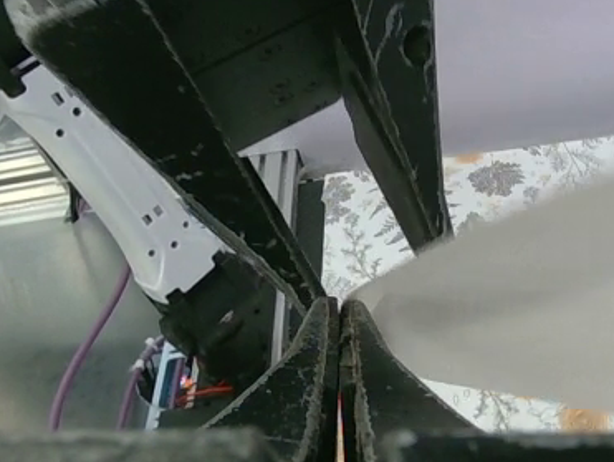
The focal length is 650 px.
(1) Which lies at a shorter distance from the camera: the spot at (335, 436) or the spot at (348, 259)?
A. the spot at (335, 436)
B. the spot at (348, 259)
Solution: A. the spot at (335, 436)
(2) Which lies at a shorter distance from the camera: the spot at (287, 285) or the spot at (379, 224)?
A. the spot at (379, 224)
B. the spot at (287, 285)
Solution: B. the spot at (287, 285)
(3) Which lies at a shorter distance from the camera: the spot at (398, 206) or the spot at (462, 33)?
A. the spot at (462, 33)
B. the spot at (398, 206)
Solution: B. the spot at (398, 206)
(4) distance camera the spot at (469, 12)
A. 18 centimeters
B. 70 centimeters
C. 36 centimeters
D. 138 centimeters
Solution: B. 70 centimeters
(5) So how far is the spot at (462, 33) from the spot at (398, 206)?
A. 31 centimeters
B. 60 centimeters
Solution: B. 60 centimeters
